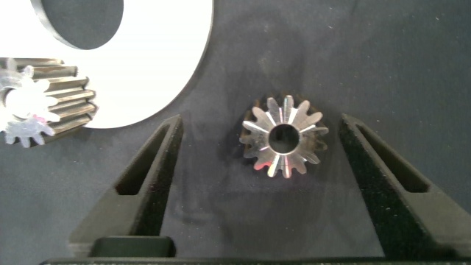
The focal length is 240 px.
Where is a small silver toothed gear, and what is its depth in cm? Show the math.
Pixel: (283, 140)
Edges: (280, 169), (287, 95)
Size in the image = √((287 - 280)² + (169 - 95)²) = 74 px
Actual size ≈ 3.5 cm
Depth = focal length · actual size / size in the image = 240 · 3.5 / 74 = 11.4 cm
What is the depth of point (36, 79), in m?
0.107
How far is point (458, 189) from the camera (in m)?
0.143
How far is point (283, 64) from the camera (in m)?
0.129
